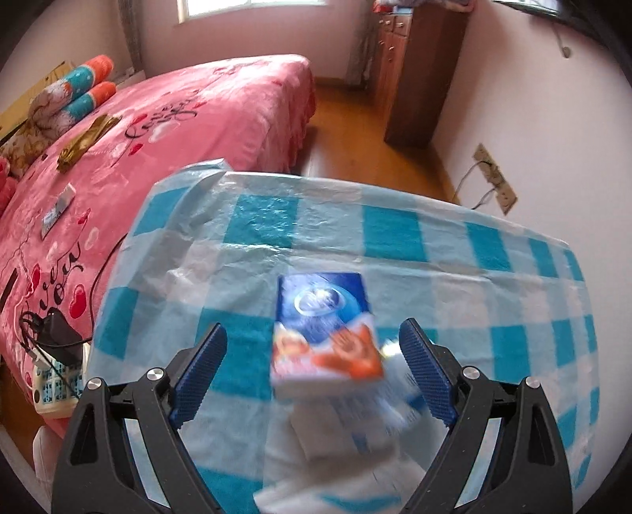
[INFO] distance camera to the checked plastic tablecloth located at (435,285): 178 mm
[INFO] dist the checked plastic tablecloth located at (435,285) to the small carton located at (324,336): 115 mm
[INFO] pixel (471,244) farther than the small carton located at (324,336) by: 91 mm
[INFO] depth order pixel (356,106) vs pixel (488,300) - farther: pixel (356,106)
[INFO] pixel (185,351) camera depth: 83 mm
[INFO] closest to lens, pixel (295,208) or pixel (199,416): pixel (199,416)
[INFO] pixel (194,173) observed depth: 224 mm
